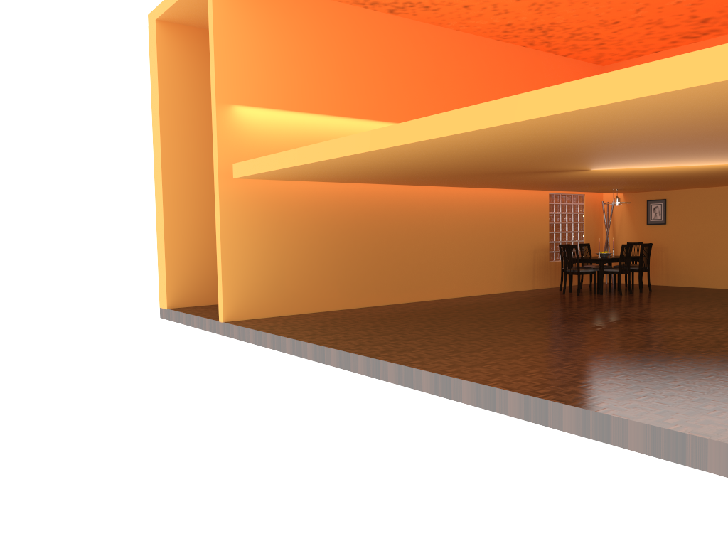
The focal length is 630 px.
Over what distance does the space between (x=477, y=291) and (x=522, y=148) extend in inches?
212

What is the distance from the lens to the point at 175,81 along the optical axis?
30.5ft

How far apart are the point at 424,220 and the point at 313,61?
9.33 ft

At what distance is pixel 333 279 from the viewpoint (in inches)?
341

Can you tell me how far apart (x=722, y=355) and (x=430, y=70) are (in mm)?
6125

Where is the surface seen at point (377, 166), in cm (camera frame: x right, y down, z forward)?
(13, -107, 628)

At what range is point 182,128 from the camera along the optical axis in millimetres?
9384

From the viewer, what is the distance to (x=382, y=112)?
9052mm

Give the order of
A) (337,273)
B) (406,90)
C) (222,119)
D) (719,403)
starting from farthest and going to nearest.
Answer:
(406,90), (337,273), (222,119), (719,403)

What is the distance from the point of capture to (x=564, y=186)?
977cm

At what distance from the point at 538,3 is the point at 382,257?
13.6 ft

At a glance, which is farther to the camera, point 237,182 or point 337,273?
point 337,273

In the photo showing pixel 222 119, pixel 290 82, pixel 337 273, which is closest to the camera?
pixel 222 119

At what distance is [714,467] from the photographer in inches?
121

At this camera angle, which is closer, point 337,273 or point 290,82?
point 290,82

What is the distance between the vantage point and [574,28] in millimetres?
9861

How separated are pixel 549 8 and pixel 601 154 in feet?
14.0

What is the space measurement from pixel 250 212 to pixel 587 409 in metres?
5.27

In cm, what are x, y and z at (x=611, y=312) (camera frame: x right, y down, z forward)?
(309, 49, 788)

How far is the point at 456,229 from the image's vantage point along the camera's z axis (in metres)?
10.0

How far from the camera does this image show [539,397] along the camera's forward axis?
12.9ft

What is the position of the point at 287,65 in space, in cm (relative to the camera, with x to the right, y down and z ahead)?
(-98, -268, 812)

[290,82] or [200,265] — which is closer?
[290,82]
